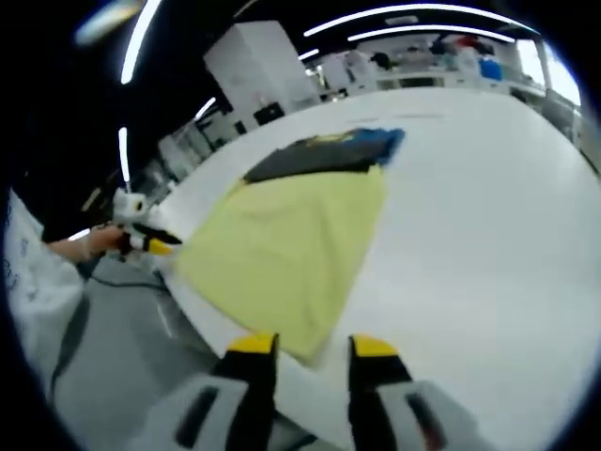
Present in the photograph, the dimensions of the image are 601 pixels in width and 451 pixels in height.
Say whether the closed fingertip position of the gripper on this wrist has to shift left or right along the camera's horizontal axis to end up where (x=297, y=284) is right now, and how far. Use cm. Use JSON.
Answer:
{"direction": "left", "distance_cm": 2.3}

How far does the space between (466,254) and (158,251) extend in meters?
0.472

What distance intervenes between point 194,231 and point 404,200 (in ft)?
1.350

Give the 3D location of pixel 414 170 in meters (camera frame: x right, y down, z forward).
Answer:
(0.139, -0.096, 0.223)

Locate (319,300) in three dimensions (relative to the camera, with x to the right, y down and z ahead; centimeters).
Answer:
(0.8, 4.8, 15.8)

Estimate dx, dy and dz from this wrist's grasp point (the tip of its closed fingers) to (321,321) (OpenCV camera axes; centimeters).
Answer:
(-0.2, 0.6, 1.6)

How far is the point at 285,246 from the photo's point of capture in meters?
0.222

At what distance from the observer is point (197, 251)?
0.317 meters

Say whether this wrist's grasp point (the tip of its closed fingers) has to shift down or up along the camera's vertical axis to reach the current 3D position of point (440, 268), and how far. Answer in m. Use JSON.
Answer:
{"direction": "up", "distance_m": 0.035}

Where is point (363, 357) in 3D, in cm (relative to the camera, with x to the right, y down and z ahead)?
(2.7, 5.8, 8.5)

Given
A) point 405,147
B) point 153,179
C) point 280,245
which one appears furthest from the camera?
point 153,179

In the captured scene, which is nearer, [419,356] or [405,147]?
[419,356]

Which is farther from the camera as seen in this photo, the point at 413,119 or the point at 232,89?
the point at 232,89

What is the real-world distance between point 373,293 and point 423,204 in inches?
4.42

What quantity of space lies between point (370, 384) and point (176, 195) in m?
1.311

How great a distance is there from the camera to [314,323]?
0.476 ft

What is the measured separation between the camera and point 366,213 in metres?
0.204

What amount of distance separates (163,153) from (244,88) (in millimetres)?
3580

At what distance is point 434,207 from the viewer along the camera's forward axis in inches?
6.73

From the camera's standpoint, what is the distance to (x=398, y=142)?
290 millimetres

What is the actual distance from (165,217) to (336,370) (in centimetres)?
93.1

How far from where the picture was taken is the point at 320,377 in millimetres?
114

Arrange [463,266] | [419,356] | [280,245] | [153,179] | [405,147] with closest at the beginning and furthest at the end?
[419,356]
[463,266]
[280,245]
[405,147]
[153,179]

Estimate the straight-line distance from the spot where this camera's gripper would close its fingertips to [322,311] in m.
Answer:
0.022

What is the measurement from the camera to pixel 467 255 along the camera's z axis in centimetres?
12.3

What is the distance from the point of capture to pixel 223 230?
1.049 ft

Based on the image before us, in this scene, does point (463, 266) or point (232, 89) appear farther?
point (232, 89)
